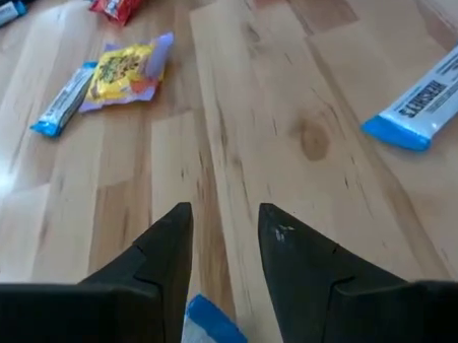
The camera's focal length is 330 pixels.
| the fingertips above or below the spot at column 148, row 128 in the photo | below |
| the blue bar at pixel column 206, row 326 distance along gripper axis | 0.018 meters |
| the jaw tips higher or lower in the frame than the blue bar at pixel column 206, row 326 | higher |
